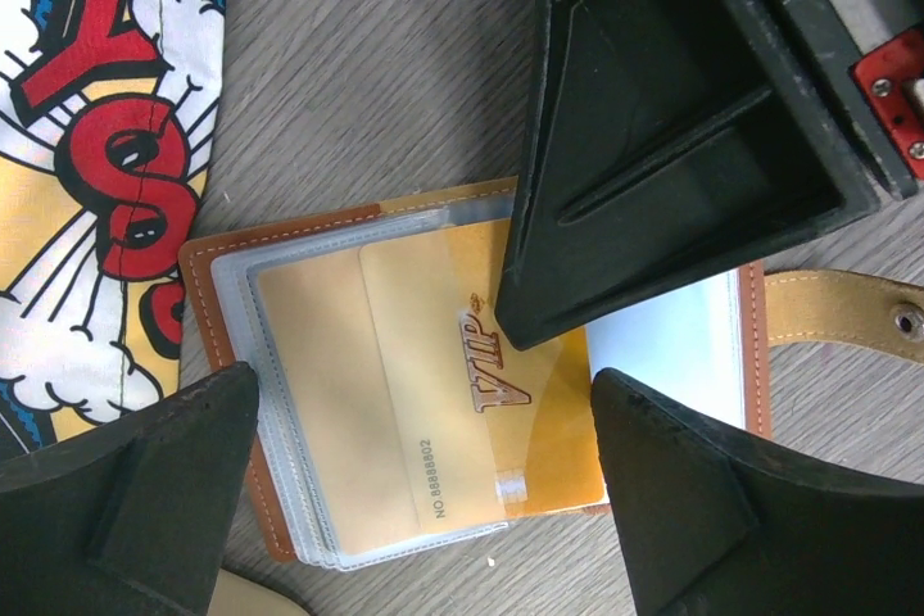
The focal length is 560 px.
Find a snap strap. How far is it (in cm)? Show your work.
Location: (863, 315)
Edge pixels: (861, 346), (870, 276)
Size in pixels = √((870 − 861)² + (346 − 276)²) = 71 px
True size ≈ 1.9 cm
Distance = focal length × true size / size in pixels = 560 × 1.9 / 71 = 15.0 cm
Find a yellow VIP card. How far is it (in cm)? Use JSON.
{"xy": [529, 436], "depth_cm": 15.2}
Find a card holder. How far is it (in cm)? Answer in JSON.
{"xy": [204, 276], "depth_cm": 14.9}
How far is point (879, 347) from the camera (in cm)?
14.8
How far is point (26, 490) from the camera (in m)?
0.065
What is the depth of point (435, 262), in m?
0.140
